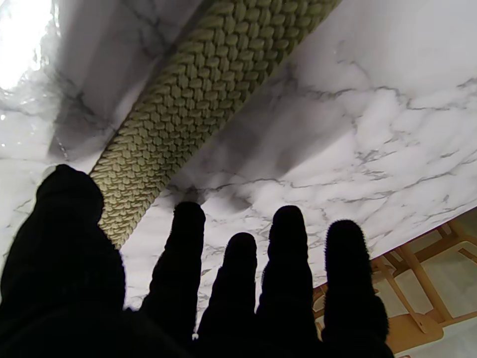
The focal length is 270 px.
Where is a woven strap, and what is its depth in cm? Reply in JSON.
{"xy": [248, 34], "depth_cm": 8.4}
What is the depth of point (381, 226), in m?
0.30
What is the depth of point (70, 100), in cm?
9.5
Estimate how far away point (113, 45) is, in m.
0.09
